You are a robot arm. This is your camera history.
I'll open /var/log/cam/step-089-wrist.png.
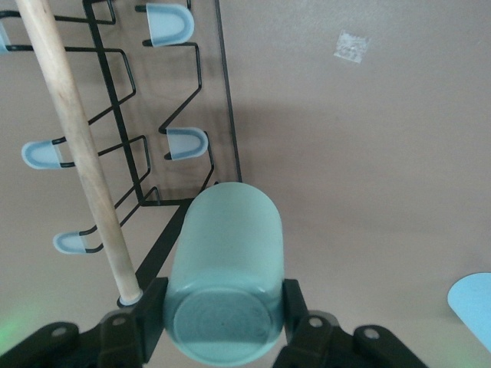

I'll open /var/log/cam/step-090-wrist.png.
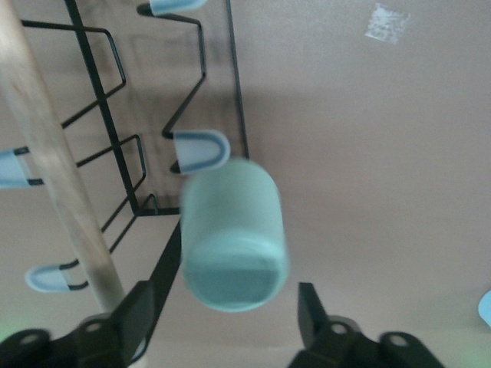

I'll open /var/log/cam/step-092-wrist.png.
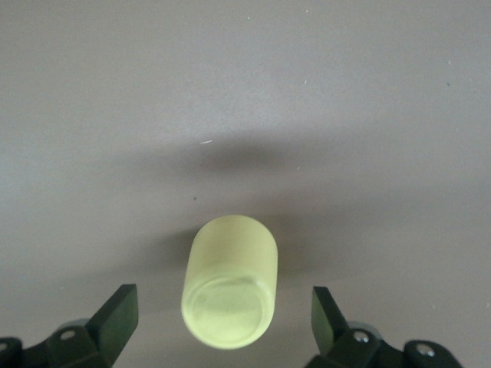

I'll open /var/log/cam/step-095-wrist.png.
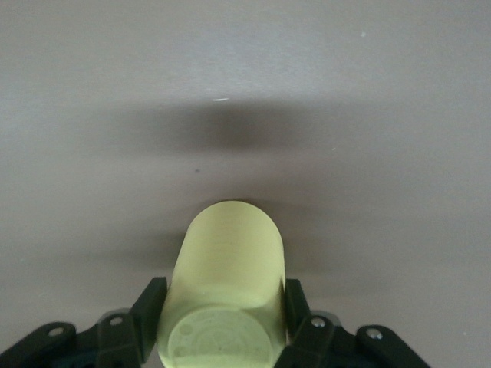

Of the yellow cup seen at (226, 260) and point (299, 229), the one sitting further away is point (299, 229).
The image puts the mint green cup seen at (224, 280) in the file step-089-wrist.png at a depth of 0.12 m.
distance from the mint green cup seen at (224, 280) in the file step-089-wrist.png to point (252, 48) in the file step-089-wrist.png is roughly 0.25 m
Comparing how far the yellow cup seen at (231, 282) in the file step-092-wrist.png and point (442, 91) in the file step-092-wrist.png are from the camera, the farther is point (442, 91) in the file step-092-wrist.png.
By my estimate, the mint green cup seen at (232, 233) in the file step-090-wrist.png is 0.17 m from the camera.
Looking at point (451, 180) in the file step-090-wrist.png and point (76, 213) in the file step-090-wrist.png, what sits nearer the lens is point (76, 213) in the file step-090-wrist.png.
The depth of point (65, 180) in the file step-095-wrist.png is 0.20 m.
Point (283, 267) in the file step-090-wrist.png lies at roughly 0.17 m from the camera.
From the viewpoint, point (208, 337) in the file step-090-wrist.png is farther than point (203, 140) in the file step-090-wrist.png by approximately 0.28 m.
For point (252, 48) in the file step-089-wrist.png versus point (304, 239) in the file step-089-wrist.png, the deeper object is point (304, 239) in the file step-089-wrist.png.
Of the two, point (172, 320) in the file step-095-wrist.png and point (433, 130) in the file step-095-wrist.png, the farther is point (433, 130) in the file step-095-wrist.png.
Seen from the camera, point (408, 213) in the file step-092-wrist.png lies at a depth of 0.25 m.
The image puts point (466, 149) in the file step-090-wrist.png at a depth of 0.28 m.
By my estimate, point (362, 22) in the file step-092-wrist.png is 0.23 m from the camera.
